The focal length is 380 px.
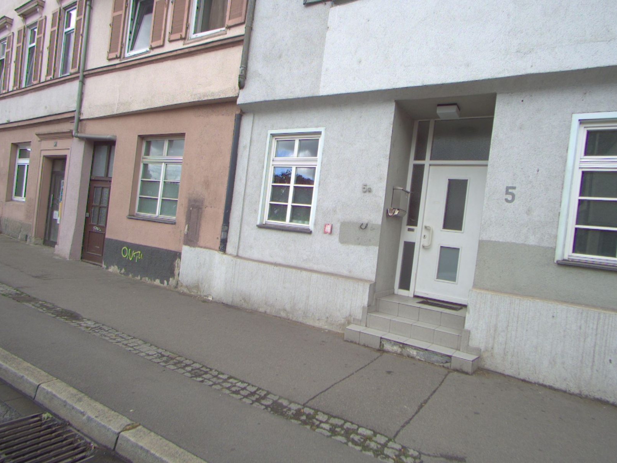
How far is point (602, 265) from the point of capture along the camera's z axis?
166 inches

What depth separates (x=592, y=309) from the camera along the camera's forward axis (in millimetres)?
4119

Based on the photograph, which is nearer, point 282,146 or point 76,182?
point 282,146

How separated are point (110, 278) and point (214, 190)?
124 inches

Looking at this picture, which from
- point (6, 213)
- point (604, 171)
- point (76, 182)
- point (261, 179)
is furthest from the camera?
point (6, 213)

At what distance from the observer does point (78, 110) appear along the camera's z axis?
9.99m

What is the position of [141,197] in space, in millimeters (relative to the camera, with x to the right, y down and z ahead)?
(-3838, -752, 8847)

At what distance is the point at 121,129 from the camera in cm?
913

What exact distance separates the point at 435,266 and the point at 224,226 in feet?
12.5

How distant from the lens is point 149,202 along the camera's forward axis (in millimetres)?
8658

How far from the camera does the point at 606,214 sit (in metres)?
4.29

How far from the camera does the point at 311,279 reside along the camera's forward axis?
6019 millimetres

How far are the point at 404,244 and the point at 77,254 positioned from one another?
27.6 ft

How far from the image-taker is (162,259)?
26.3ft

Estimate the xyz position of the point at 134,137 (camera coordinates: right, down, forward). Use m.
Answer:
(-3.98, -2.07, 8.85)

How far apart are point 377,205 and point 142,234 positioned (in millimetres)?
5507

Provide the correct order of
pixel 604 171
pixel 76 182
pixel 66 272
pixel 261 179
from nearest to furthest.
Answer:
pixel 604 171 → pixel 261 179 → pixel 66 272 → pixel 76 182

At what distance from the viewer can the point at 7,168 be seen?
12.8m

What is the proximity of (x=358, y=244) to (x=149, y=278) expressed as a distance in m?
4.91

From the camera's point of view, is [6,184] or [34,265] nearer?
[34,265]

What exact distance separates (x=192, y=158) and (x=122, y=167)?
230 cm

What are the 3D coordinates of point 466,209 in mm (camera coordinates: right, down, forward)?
(2432, -330, 5832)

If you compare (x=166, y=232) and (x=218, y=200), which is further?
(x=166, y=232)
